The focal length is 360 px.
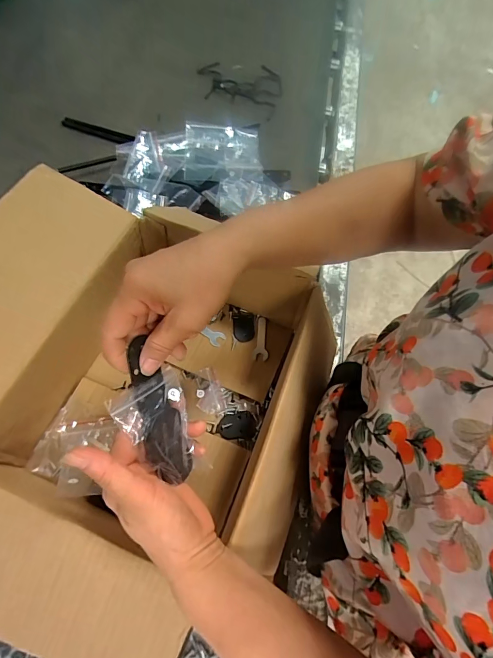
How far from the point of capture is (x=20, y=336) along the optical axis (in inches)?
13.99

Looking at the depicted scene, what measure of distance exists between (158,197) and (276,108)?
381 mm

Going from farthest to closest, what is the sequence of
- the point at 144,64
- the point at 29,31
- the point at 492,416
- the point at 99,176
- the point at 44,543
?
the point at 29,31 > the point at 144,64 > the point at 99,176 > the point at 44,543 > the point at 492,416

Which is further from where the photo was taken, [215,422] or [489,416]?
[215,422]

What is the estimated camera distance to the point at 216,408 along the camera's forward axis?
1.498ft

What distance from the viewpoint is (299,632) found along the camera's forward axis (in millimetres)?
239

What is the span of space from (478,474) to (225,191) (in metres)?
0.569

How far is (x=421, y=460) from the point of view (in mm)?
206

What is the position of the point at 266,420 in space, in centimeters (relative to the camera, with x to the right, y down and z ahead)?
(2.5, 11.5, 44.6)

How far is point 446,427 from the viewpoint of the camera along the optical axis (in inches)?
7.78

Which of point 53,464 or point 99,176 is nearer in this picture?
point 53,464

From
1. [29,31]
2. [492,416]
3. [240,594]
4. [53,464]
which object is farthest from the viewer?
[29,31]

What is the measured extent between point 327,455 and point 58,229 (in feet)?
1.212

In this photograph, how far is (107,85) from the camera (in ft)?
2.538

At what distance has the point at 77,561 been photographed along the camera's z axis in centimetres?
27.8

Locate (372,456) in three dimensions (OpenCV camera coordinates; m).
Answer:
(0.088, 0.088, 0.247)

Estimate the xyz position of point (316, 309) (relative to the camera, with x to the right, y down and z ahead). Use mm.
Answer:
(79, -22, 402)

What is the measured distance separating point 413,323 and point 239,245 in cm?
13.5

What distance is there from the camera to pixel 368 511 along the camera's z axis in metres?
0.229

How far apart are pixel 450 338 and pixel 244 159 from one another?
59.6 cm

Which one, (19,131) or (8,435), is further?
(19,131)

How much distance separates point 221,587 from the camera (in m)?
0.241

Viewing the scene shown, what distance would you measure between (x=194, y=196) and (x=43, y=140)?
0.318 m
